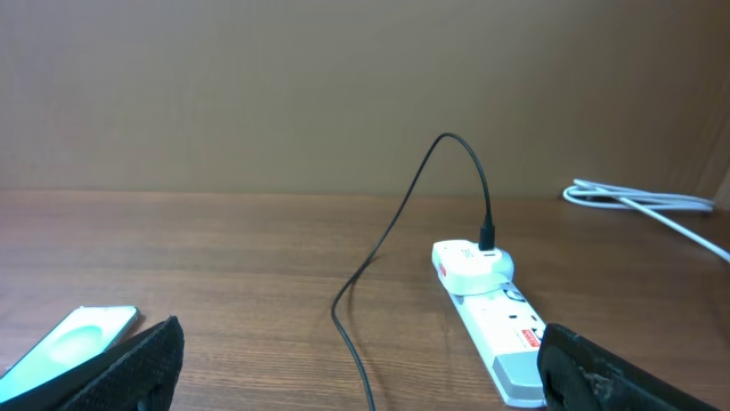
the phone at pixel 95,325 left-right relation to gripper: Left.
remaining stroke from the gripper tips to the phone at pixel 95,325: 0.195 metres.
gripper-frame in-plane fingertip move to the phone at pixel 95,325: 0.254 metres left; 0.178 metres down.
